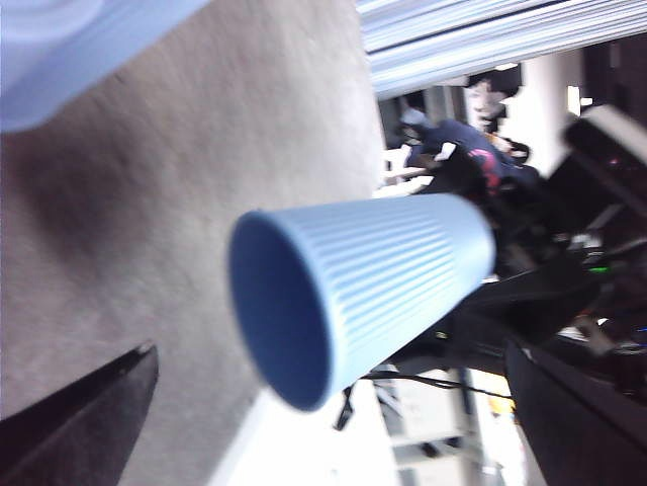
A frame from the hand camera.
Compare the held cup near (354,294) with the spot at (133,120): which one is closer to the camera?
That's the held cup near (354,294).
Compare the spot at (630,417) with the spot at (249,171): which one is closer to the camera?
That's the spot at (630,417).
Compare the spot at (517,281) with the spot at (511,343): which one is closer to the camera?
That's the spot at (511,343).
Compare the spot at (20,232) with the spot at (161,251): which one is closer to the camera?
That's the spot at (20,232).
distance from the held cup near (354,294) to the spot at (249,171)? Give it in millimeters.
The distance is about 282 millimetres.
